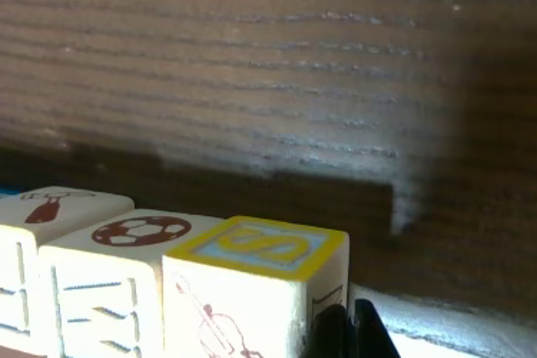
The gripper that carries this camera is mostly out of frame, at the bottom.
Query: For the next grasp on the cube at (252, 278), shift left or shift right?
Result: Pretty sure it's left.
